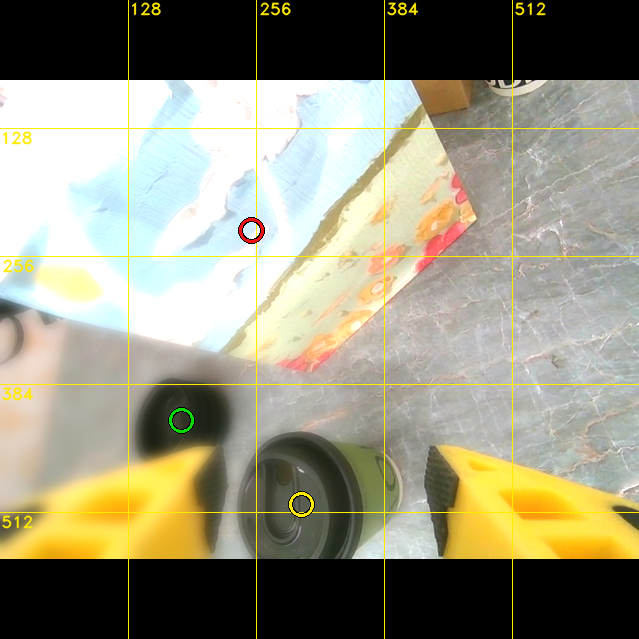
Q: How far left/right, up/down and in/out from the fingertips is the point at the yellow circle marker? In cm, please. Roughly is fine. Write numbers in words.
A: left: one centimetre / down: thirteen centimetres / forward: nine centimetres
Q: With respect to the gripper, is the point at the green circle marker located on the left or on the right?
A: left
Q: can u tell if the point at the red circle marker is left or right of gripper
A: left
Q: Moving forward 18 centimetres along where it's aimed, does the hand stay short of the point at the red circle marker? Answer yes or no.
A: no
